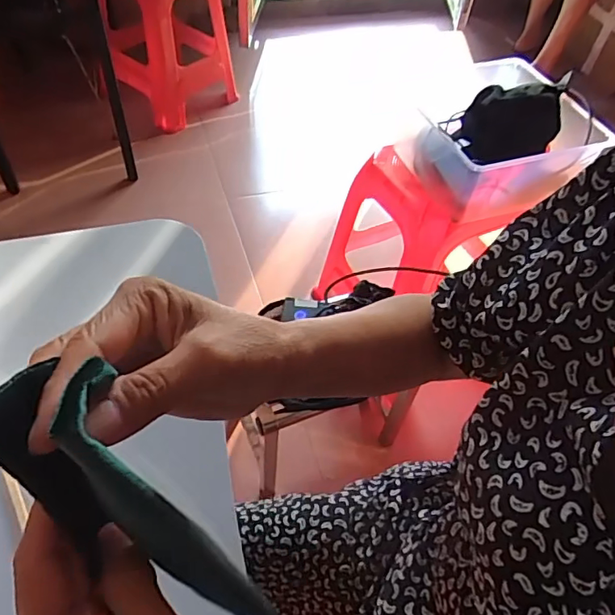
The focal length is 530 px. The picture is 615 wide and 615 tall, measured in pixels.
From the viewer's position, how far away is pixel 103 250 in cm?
53.2

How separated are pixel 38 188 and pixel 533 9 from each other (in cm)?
188.7

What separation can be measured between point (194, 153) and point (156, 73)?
0.889 ft

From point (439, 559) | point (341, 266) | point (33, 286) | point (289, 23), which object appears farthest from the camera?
point (289, 23)

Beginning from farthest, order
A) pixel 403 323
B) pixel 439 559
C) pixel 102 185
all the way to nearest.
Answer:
pixel 102 185, pixel 439 559, pixel 403 323

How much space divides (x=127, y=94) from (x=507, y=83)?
3.836 ft

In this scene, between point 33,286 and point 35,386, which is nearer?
point 35,386

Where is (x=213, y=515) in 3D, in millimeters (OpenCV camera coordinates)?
(-68, 151, 385)

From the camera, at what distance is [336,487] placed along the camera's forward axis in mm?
1063

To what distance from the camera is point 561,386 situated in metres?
0.29

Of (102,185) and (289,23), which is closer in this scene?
(102,185)

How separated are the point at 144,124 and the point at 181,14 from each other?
16.16 inches

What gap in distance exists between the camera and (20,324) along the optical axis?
0.48 metres

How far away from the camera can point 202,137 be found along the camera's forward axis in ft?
5.56

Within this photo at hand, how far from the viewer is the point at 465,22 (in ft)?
6.61

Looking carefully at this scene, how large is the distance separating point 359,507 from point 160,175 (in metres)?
1.30

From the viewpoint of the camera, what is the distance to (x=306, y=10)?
2.19m

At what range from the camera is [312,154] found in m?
2.12

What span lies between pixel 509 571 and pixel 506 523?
23 millimetres

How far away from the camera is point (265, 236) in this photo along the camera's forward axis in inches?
69.57

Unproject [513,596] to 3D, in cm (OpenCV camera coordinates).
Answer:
(10.7, 14.9, 27.3)

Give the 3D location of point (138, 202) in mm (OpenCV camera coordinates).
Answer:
(-509, -317, 1591)

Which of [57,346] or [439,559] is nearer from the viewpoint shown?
[57,346]
